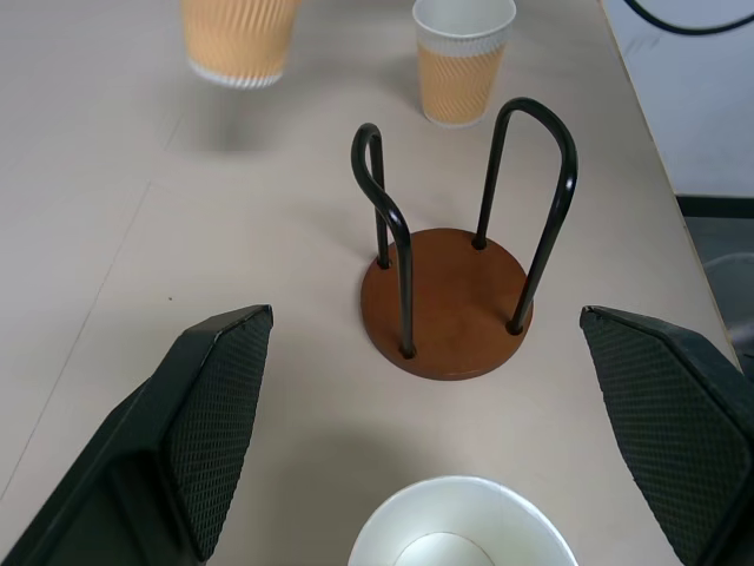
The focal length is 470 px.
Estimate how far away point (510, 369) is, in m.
0.272
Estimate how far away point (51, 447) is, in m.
0.266
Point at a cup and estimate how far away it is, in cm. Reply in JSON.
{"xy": [451, 47], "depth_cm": 31.9}
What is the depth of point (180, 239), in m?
0.338
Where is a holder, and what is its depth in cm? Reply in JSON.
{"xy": [469, 313], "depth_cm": 28.0}
